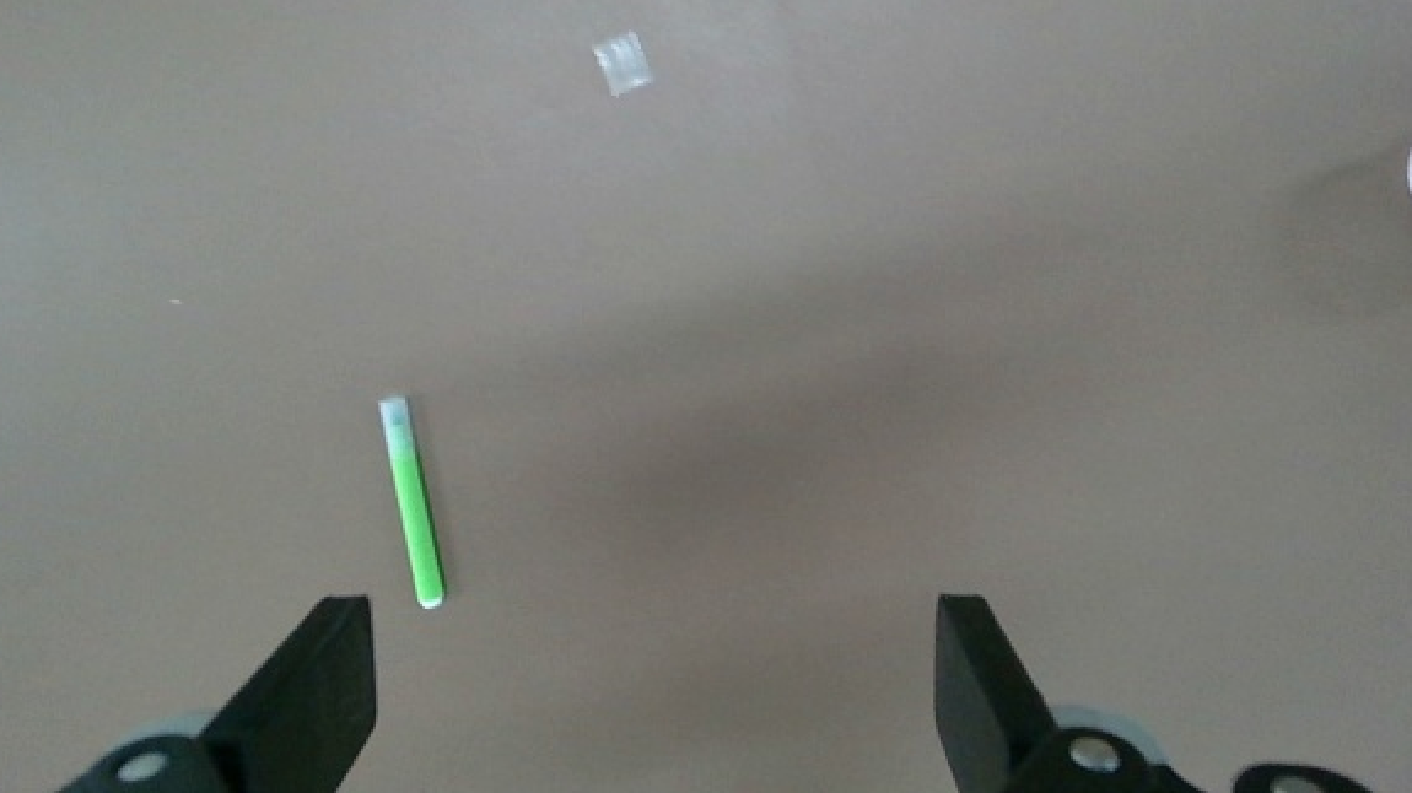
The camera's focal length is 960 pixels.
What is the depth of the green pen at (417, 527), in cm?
59.9
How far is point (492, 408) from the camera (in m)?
0.57
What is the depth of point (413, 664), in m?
0.59
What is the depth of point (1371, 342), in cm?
55.7
